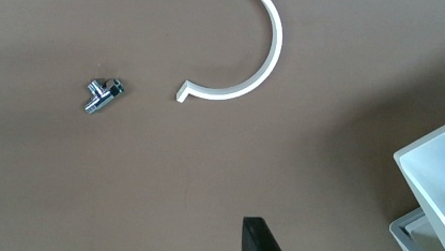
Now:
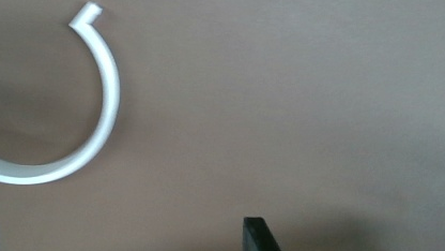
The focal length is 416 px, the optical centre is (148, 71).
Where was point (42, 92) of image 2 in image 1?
[228, 35]
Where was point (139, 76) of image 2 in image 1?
[287, 1]
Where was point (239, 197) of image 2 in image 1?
[382, 58]
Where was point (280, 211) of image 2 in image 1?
[415, 57]
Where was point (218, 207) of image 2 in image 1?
[370, 69]
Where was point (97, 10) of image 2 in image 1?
out of view
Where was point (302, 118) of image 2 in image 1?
out of view
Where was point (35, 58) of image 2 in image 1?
[217, 14]
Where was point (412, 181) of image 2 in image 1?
out of view
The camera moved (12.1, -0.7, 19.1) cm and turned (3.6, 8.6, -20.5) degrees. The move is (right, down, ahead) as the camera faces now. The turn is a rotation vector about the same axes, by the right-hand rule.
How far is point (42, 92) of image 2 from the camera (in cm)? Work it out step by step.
Same point in image 1: (228, 35)
Lens distortion: small
With the camera's turn undone = (228, 35) rotated by (-3.6, -8.6, 20.5) degrees = (169, 80)
Parallax in x = 169 − 42 = 127 px
Pixels from centre = 169 − 148 = 21 px
Depth = (focal length × move right − pixels from centre × move ahead) ÷ parallax = (416 × 12.1 − 21 × 19.1) ÷ 127 = (5033.6 − 401.1) ÷ 127 = 4632.5 ÷ 127 = 36.5 cm
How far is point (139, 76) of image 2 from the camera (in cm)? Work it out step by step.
Same point in image 1: (287, 1)
Lens distortion: small
With the camera's turn undone = (287, 1) rotated by (-3.6, -8.6, 20.5) degrees = (231, 69)
Parallax in x = 231 − 139 = 92 px
Pixels from centre = 231 − 148 = 83 px
Depth = (focal length × move right − pixels from centre × move ahead) ÷ parallax = (416 × 12.1 − 83 × 19.1) ÷ 92 = (5033.6 − 1585.3) ÷ 92 = 3448.3 ÷ 92 = 37.5 cm
